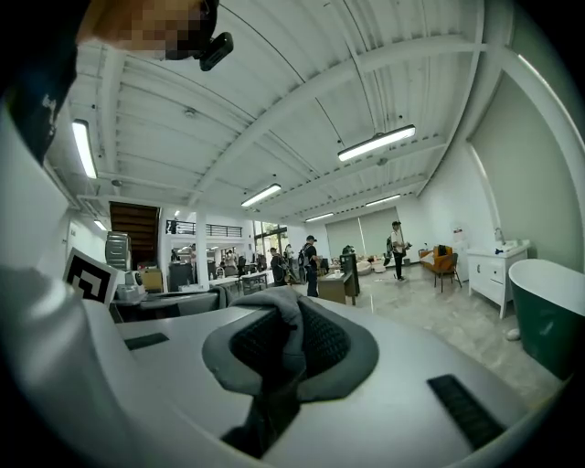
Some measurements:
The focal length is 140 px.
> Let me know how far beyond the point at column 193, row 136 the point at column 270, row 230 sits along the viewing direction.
3.5 metres farther.
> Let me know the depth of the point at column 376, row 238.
It's roughly 4.9 metres from the lens.
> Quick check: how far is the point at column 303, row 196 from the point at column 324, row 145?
They're about 2.1 metres apart.
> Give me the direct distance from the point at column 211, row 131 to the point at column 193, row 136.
Somewhere around 0.3 metres.
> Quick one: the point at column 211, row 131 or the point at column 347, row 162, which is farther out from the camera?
The point at column 347, row 162 lies farther out.
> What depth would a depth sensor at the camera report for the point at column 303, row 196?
4.2 metres.
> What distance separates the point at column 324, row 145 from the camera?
2.1 metres or so.
